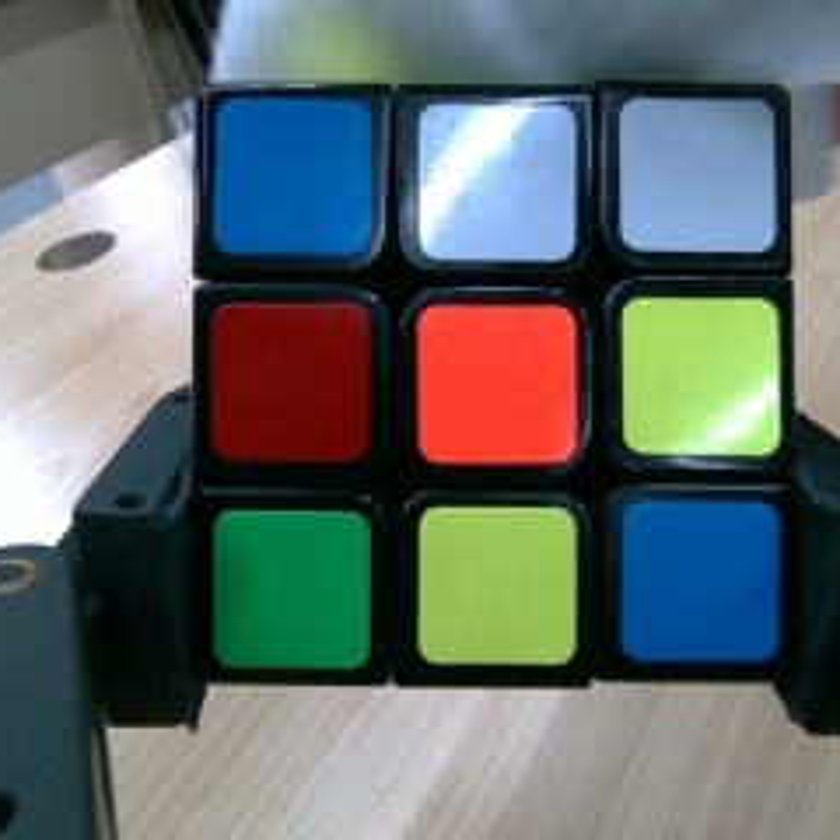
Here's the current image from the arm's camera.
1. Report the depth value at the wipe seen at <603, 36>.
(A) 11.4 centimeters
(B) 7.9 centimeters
B
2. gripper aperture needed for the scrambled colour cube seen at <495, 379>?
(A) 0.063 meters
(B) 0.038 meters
A
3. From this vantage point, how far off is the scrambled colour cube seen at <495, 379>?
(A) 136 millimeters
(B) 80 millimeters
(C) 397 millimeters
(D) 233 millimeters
B
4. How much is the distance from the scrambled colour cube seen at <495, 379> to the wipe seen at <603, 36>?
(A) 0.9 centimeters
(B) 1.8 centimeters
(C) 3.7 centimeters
C
